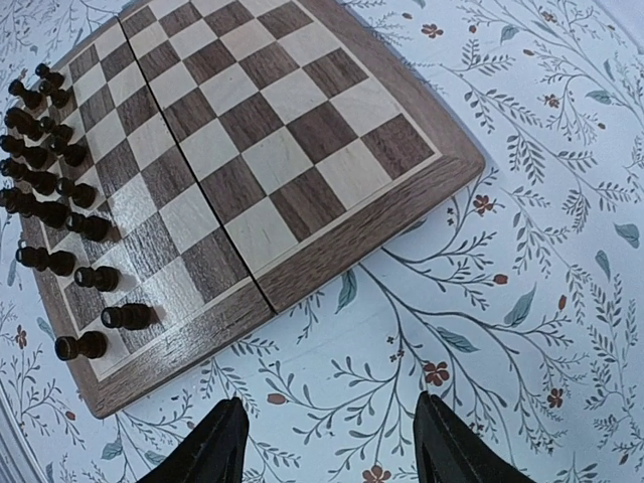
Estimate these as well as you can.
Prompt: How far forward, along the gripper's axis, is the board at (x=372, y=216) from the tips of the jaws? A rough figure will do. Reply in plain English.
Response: In the pointing direction, the distance still to close between the jaws and the board at (x=372, y=216) is 0.10 m.

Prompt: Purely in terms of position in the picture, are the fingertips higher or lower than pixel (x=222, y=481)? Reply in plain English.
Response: In the picture, the fingertips appear higher than pixel (x=222, y=481).

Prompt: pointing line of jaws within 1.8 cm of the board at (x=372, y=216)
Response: no

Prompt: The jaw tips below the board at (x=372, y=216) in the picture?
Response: Yes.

